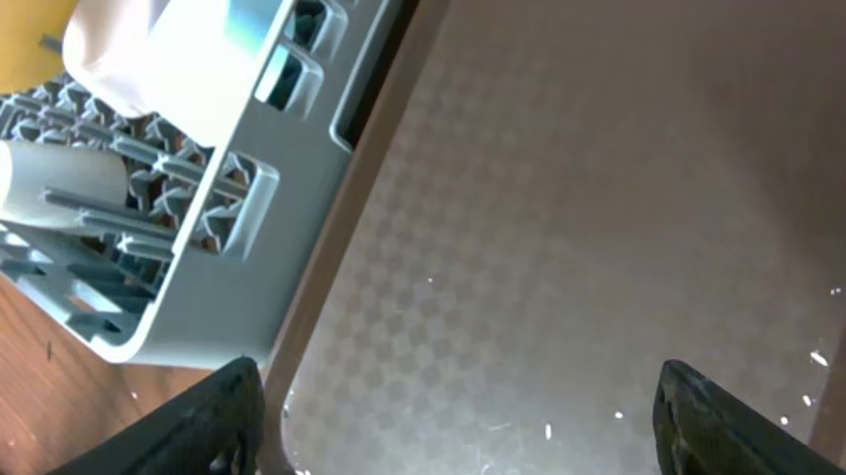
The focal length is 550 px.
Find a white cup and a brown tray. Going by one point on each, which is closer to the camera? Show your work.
White cup: at (17, 167), depth ≈ 39.2 cm
Brown tray: at (655, 151), depth ≈ 29.6 cm
Comparison: 29.6 < 39.2
Closer to the camera: brown tray
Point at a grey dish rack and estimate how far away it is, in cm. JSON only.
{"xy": [172, 287], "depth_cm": 29.5}
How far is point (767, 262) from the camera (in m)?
0.259
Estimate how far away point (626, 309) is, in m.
0.281
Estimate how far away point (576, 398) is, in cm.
28.0
